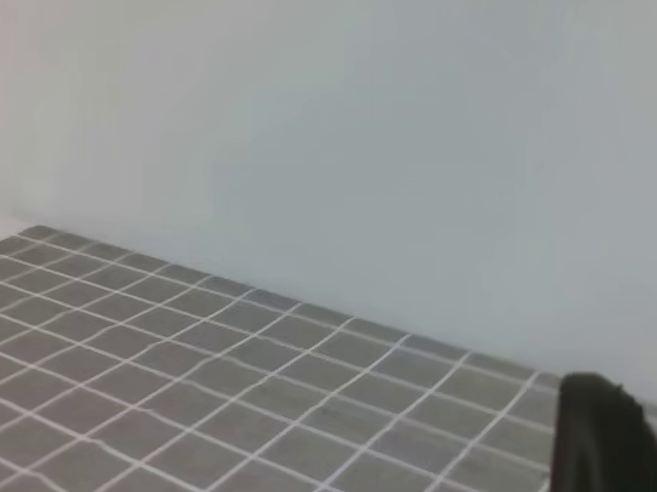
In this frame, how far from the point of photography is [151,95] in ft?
2.294

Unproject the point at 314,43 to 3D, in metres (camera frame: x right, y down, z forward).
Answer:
(-0.010, -0.137, 0.590)

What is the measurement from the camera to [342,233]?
0.630 meters

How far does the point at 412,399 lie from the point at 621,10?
25.2 cm

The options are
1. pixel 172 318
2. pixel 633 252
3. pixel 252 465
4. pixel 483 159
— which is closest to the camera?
pixel 252 465

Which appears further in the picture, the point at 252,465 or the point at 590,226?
the point at 590,226

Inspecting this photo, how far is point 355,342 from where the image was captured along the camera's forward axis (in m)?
0.605

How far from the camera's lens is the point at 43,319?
644 mm

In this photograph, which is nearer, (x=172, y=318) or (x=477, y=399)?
(x=477, y=399)

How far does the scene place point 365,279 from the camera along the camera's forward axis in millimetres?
632

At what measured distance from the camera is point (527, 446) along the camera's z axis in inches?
19.15

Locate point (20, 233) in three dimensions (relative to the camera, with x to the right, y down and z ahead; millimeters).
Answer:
(-289, -11, 822)

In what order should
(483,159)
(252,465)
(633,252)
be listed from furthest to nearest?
(483,159)
(633,252)
(252,465)

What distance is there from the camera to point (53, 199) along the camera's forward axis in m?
0.825

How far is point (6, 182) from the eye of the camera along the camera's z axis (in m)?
0.864

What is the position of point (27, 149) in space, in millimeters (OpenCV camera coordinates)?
(-282, -91, 823)

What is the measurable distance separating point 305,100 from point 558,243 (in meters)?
0.201

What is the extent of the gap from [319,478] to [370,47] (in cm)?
27.5

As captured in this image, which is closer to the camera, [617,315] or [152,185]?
[617,315]

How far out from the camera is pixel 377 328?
2.048 feet

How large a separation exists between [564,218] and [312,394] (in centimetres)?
18.8

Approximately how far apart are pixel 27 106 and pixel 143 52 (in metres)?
0.174

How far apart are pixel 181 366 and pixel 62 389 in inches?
2.95
